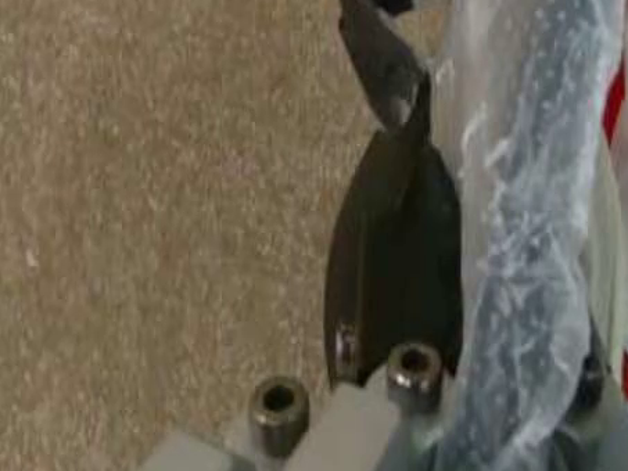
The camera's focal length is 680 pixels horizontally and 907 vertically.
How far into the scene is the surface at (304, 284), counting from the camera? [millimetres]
378
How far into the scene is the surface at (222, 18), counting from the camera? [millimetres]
407
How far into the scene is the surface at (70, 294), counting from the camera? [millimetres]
365
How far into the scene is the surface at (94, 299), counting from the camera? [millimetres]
365
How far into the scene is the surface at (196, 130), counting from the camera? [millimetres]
391
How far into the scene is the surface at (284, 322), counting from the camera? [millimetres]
373
